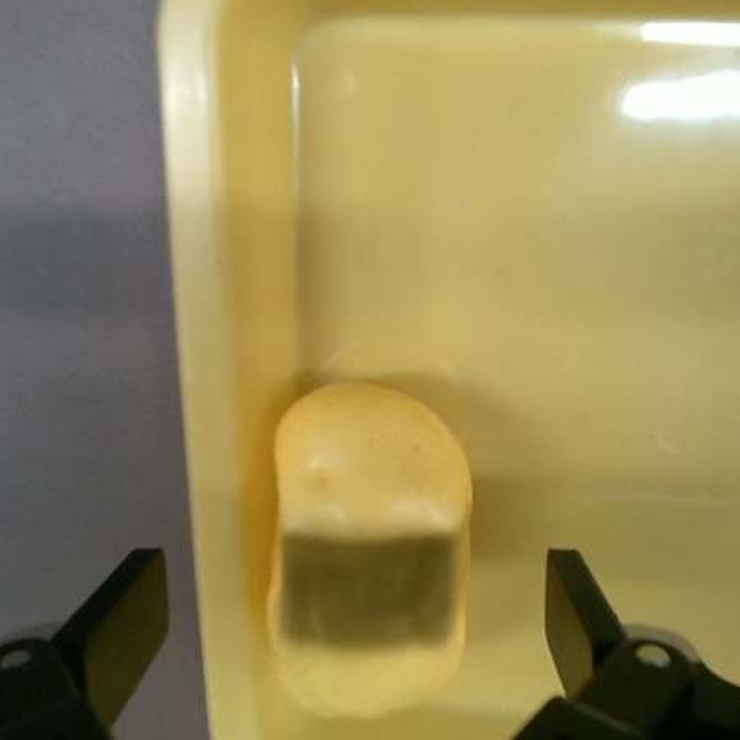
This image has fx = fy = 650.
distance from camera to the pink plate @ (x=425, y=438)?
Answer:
This image doesn't seem to have a pink plate in it.
